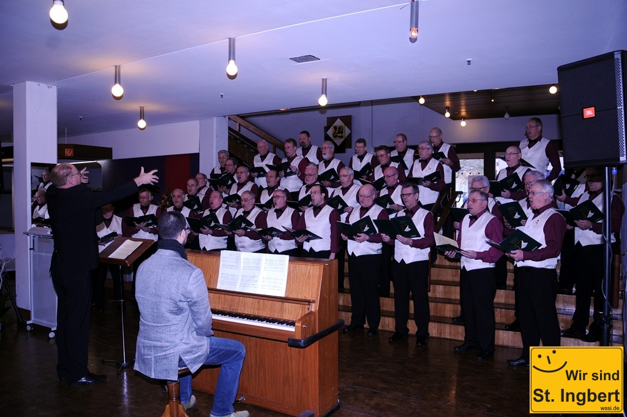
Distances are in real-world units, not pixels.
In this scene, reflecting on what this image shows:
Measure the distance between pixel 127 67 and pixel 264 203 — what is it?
8.56 ft

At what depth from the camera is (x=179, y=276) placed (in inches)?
111

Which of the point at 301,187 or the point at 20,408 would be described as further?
the point at 301,187

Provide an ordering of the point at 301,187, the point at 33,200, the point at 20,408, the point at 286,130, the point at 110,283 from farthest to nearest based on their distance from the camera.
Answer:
the point at 286,130
the point at 110,283
the point at 301,187
the point at 33,200
the point at 20,408

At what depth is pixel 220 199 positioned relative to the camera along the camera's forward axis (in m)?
7.36

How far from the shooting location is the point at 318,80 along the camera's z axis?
21.0 feet

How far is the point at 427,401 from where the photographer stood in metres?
3.95

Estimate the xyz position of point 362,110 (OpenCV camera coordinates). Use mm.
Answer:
(1119, -2259, 11133)

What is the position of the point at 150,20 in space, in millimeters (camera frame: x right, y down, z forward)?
(-1475, -1703, 4395)

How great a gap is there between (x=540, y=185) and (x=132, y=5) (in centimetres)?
396

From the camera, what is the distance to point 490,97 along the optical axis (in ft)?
29.3

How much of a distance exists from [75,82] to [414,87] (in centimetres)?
465

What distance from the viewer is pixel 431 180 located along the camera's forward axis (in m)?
6.57

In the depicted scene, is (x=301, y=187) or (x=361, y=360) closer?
(x=361, y=360)

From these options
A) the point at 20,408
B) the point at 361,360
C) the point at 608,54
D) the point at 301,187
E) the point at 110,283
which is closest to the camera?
the point at 608,54

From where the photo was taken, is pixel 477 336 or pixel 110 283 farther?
pixel 110 283

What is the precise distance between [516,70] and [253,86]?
3428mm

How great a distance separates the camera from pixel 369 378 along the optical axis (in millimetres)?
4461

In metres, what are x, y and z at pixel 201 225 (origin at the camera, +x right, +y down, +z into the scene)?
(-1.60, 0.24, 6.93)

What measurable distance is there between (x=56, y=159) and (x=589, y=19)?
21.6 feet

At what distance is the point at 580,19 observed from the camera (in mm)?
4203

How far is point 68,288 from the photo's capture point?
4.32 metres

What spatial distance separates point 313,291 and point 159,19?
2811mm
